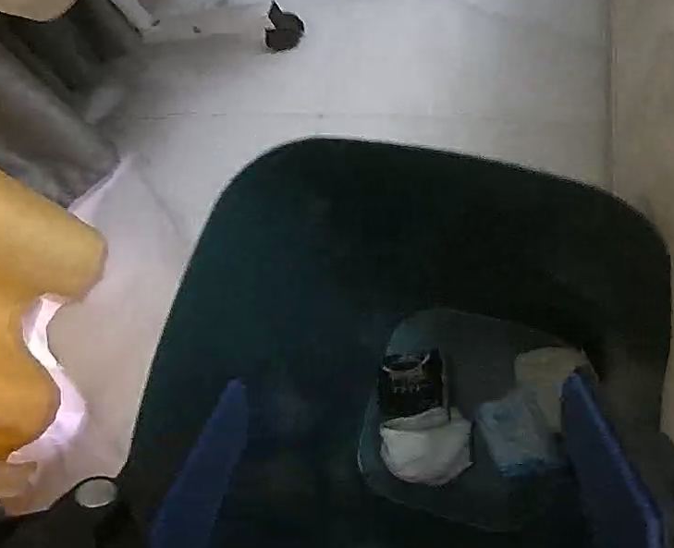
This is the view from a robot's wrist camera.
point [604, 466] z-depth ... 85 mm
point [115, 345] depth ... 656 mm
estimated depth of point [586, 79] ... 520 mm
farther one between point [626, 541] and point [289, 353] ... point [289, 353]
